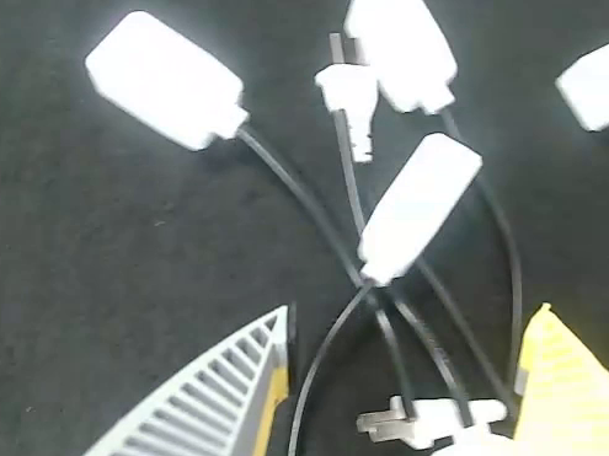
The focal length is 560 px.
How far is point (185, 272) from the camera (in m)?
0.20
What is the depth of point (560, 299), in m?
0.23
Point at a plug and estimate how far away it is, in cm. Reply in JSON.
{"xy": [148, 69], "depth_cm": 19.9}
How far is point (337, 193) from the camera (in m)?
0.22
